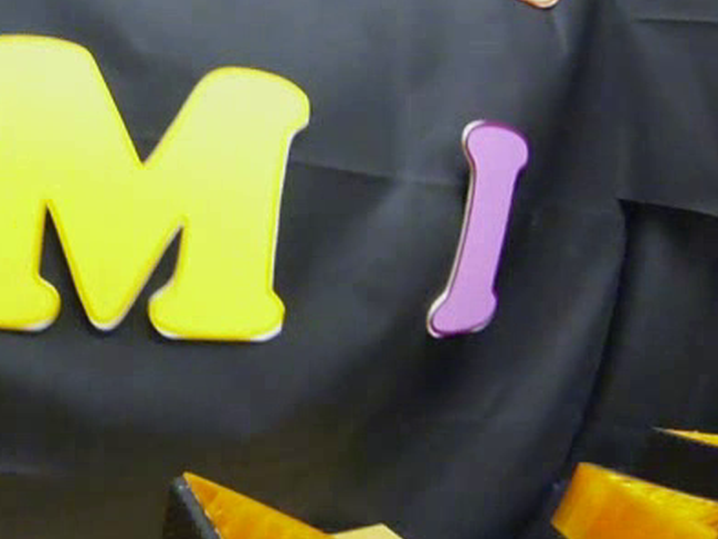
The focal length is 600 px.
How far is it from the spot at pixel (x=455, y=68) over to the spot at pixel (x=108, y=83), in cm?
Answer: 46.4 cm
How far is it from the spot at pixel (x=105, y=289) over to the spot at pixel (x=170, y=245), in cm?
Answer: 8.0 cm
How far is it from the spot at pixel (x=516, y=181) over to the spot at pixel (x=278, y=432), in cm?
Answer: 50.1 cm
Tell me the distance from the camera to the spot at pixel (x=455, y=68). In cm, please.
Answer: 74.1 cm
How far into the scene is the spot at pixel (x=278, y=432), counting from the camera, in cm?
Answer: 63.1 cm
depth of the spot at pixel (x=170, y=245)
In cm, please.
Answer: 52.9 cm
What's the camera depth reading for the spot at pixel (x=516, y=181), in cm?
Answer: 82.8 cm
